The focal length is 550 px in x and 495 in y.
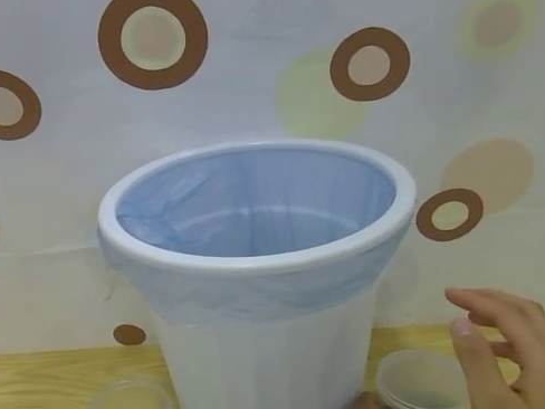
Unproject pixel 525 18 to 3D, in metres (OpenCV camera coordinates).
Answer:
(0.226, -0.184, 0.554)

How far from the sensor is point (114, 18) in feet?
1.656

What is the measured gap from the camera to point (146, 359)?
66.1 centimetres

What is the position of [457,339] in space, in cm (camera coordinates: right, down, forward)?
(11.0, 8.9, 33.6)

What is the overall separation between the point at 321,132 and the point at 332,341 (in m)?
0.245

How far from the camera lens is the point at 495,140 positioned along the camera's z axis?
23.99 inches

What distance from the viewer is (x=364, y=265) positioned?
411 mm

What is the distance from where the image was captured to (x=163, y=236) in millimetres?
520

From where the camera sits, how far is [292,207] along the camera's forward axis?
591 mm

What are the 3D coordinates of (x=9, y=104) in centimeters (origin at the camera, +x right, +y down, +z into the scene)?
(-24.9, -10.6, 51.4)

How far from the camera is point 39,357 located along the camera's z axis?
0.678m

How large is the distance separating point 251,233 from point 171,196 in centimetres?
10.6

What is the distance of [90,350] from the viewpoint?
68.7cm

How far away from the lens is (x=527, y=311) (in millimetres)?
350
